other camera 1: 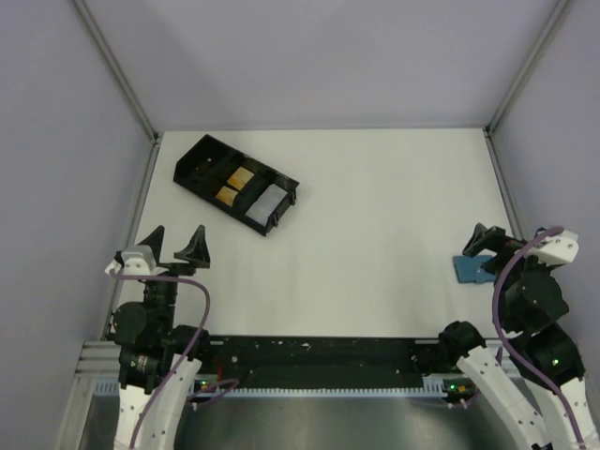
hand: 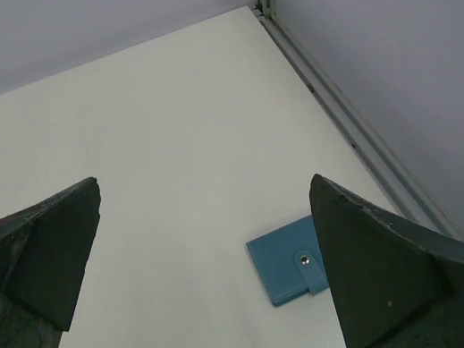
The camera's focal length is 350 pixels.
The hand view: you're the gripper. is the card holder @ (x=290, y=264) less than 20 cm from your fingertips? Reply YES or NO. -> NO.
